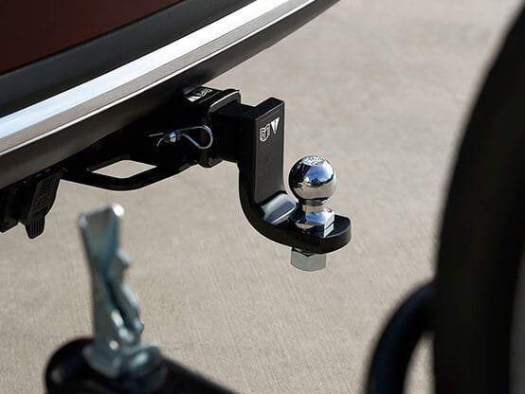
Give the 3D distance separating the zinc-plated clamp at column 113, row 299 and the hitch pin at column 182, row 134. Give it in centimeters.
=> Somewhere around 58.3 cm.
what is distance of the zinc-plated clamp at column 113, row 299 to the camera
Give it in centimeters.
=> 123.8 cm.
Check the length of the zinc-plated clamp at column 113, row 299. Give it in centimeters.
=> Roughly 12.6 cm at its longest.
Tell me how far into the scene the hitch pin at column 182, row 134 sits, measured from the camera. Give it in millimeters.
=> I'd estimate 1799 mm.
